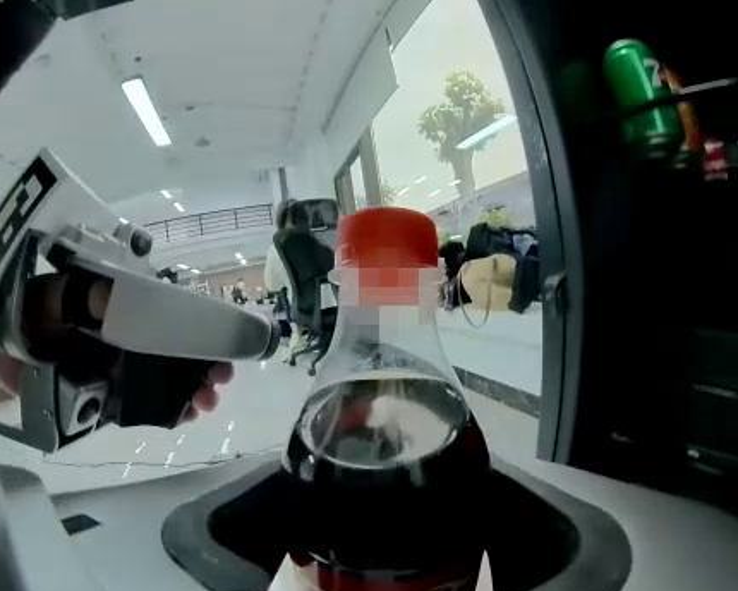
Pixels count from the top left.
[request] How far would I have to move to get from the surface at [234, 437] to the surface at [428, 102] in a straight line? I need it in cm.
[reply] 212.5cm
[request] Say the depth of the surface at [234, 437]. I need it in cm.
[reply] 96.3cm
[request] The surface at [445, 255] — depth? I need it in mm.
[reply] 1219mm
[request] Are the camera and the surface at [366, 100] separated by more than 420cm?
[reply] no
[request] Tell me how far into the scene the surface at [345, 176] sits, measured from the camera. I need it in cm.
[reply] 278.5cm
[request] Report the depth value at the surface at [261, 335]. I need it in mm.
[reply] 119mm
